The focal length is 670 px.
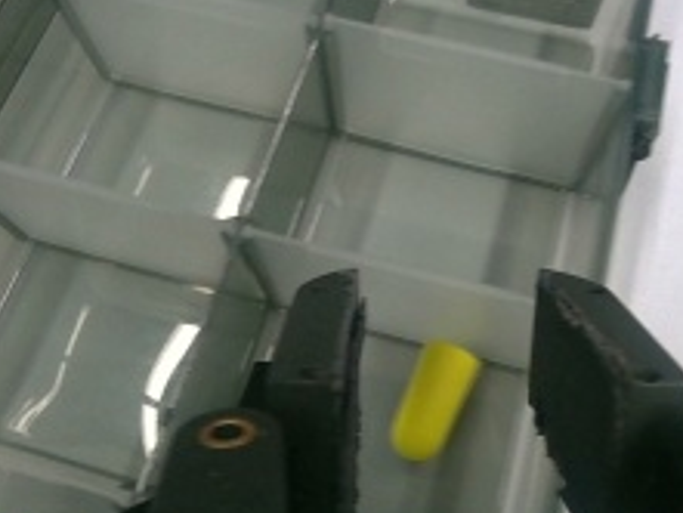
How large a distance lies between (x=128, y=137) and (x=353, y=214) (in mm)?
63

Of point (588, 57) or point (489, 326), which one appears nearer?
point (489, 326)

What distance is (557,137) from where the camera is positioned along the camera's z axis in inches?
5.85

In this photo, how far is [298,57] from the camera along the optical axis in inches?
6.01

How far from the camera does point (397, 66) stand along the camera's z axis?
144 mm

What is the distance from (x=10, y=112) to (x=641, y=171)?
0.165m

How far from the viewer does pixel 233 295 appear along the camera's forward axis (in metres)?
0.128

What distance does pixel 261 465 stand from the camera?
0.064m

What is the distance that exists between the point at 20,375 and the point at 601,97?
141 millimetres

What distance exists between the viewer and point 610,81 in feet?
0.420

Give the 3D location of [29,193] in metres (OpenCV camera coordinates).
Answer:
(-0.061, -0.012, 0.137)

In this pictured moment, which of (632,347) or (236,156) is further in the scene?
(236,156)

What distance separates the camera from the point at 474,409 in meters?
0.148

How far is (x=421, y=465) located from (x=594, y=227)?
6.2 centimetres

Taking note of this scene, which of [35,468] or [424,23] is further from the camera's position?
[424,23]

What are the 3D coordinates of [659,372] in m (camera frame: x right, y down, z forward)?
(0.034, 0.012, 0.068)

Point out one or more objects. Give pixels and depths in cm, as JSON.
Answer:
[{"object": "yellow earplug", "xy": [434, 400], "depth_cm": 13.6}]

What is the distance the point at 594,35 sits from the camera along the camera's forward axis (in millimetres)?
184
